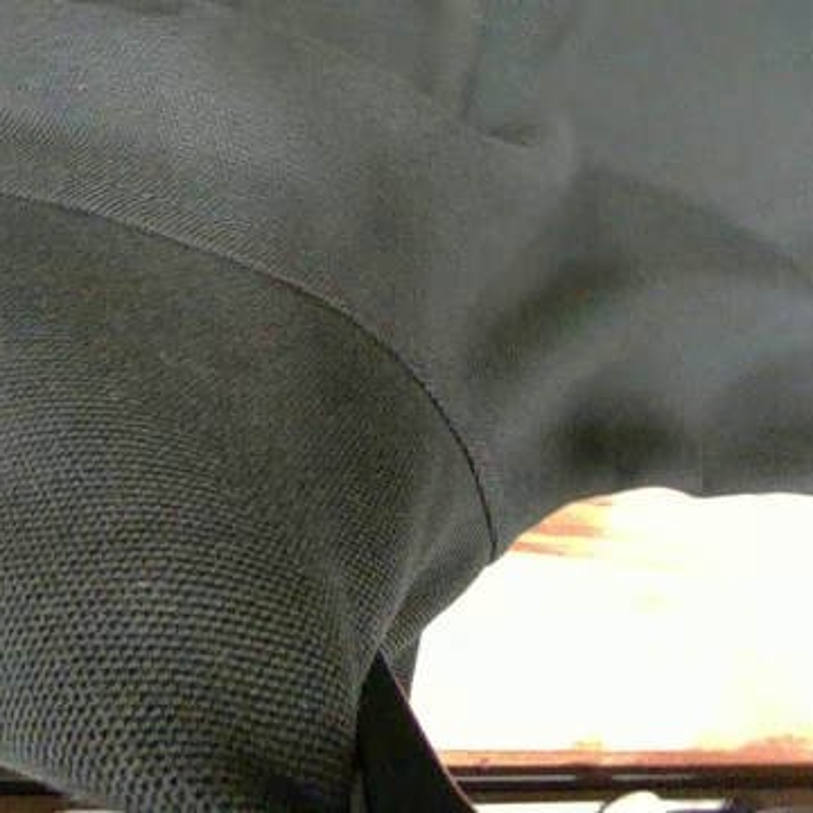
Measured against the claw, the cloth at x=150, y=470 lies left.
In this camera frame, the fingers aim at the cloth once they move up.
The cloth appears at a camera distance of 8.4 cm.
